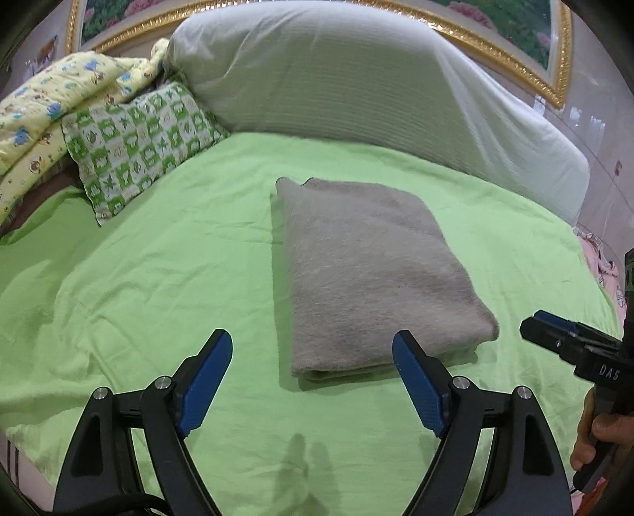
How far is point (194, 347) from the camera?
0.738ft

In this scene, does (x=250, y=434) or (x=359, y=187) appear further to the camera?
(x=359, y=187)

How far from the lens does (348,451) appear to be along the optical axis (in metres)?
0.17

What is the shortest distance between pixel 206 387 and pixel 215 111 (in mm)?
613

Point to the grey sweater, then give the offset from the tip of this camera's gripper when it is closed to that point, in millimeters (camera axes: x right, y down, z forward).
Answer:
(369,274), offset (56, -25, 117)

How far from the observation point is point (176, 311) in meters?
0.25

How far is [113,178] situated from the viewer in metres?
0.32

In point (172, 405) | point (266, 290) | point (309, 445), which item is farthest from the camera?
point (266, 290)

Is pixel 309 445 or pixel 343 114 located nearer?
pixel 309 445

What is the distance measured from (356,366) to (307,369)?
4.6 centimetres

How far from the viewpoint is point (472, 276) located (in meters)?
0.35

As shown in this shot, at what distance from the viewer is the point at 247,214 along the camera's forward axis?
0.38 metres

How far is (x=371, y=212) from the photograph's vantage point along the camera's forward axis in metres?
0.32

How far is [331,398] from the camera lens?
21.0 cm

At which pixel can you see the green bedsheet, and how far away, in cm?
(159,258), 29.4 cm

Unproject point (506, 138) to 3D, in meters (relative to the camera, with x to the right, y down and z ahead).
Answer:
(0.524, -0.345, 0.444)

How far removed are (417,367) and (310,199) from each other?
285mm

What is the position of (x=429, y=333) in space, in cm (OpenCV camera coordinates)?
(11.6, 6.9, 22.0)

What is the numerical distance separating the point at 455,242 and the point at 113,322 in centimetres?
55.7
